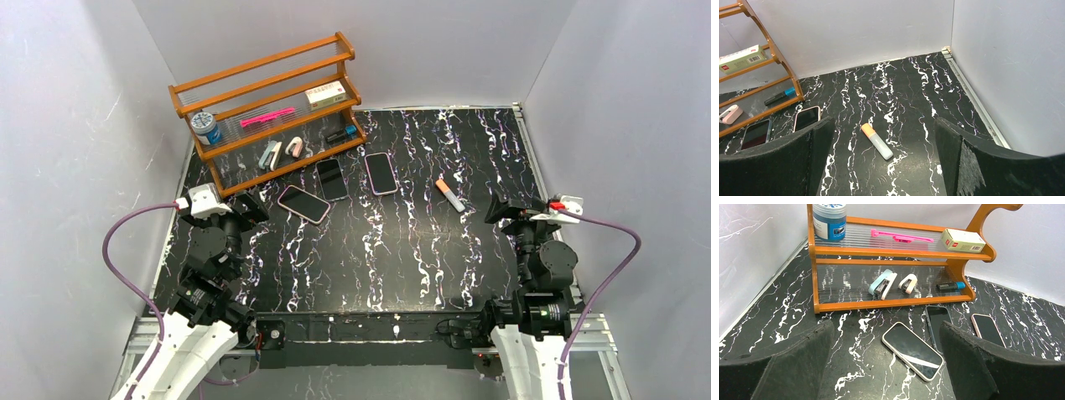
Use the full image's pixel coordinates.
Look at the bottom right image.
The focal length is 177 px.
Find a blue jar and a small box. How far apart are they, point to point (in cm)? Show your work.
Blue jar: at (829, 221), depth ≈ 33.9 cm
Small box: at (963, 240), depth ≈ 46.0 cm
Gap in the image plane ≈ 31.0 cm
Depth gap = 46.0 − 33.9 = 12.1 cm
Distance = √(gap in the image plane² + depth gap²) = √(31.0² + 12.1²) = 33.3 cm
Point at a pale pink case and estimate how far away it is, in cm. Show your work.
Position in the image: (913, 350)
Opposite edges: (889, 328), (937, 372)
Span in the image = √((937 − 889)² + (372 − 328)²) = 65 px
True span ≈ 15.1 cm
Distance = focal length × true span ÷ span in the image = 177 × 15.1 ÷ 65 = 41.1 cm
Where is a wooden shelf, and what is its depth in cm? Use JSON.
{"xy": [891, 304], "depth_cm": 47.9}
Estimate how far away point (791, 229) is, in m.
0.530
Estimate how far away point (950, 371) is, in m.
0.122
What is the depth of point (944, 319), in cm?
51.1
